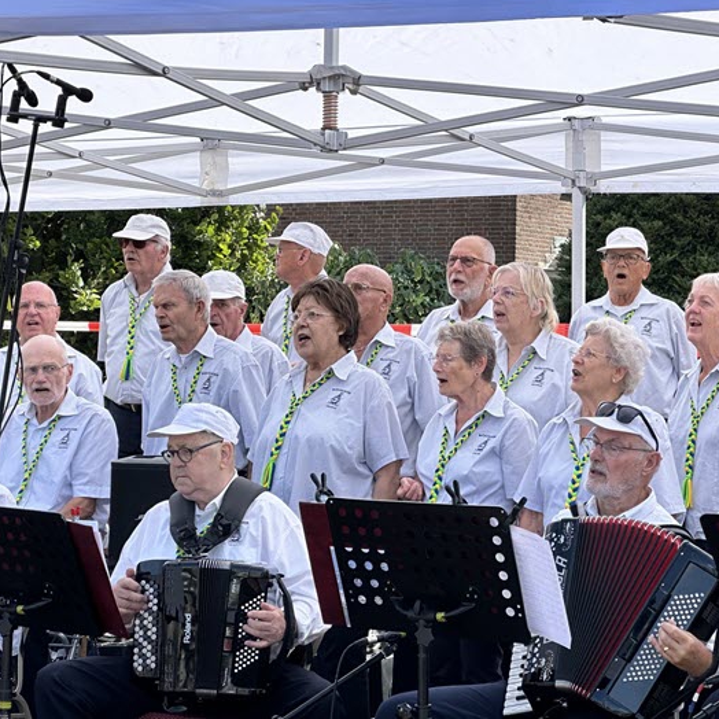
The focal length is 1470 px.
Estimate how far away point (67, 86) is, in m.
5.79
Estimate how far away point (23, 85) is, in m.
5.78
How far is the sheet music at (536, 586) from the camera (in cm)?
465.2
